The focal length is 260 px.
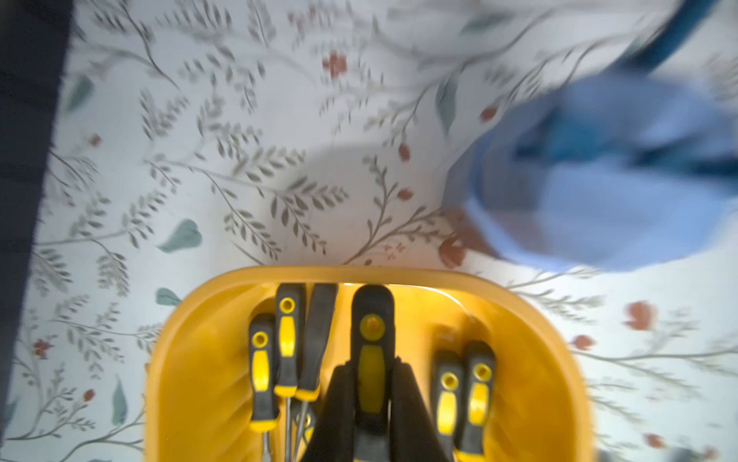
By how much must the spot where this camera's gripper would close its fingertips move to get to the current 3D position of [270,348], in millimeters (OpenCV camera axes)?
(-51, 6, 38)

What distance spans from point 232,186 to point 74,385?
175mm

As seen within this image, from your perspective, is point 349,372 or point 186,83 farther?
point 186,83

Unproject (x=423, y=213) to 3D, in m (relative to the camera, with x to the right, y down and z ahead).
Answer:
(0.033, -0.010, 0.153)

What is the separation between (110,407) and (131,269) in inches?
3.60

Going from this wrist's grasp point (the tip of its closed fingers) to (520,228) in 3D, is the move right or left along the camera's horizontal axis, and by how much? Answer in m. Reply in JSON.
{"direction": "right", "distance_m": 0.043}

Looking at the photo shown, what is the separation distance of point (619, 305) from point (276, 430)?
207mm

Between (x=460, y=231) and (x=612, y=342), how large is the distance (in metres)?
0.105

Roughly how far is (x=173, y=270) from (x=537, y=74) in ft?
0.820

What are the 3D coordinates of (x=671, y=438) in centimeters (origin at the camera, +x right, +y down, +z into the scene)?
(16.5, 10.5, 14.0)

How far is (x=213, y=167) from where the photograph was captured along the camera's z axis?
0.549ft

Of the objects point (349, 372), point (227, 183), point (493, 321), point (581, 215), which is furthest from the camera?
point (227, 183)

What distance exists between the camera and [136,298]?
0.175 m

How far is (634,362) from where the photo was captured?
0.142 meters

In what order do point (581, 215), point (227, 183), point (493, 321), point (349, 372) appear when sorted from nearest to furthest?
point (581, 215), point (349, 372), point (493, 321), point (227, 183)

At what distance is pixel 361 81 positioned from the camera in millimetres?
156

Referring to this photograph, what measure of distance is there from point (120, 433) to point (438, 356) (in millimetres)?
222

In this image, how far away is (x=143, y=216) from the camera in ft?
0.568

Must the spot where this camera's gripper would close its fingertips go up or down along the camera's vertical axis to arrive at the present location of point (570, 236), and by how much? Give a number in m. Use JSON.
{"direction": "up", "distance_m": 0.049}

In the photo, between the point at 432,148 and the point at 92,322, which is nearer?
the point at 432,148

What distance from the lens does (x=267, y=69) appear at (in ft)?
0.532

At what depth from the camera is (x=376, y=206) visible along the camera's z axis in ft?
0.512

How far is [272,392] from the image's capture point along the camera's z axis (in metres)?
0.137

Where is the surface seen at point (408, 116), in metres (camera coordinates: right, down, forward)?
(0.024, -0.064, 0.153)

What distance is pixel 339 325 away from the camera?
15.1 centimetres

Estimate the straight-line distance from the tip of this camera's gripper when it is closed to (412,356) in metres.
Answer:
0.058
